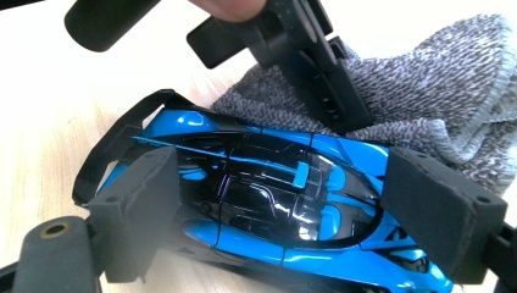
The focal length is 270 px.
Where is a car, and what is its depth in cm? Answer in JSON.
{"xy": [281, 211], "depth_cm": 9.3}
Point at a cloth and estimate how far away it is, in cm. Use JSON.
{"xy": [438, 90], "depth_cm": 11.0}
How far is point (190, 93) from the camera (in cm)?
18.4
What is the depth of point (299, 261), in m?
0.087
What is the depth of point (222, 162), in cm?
10.3
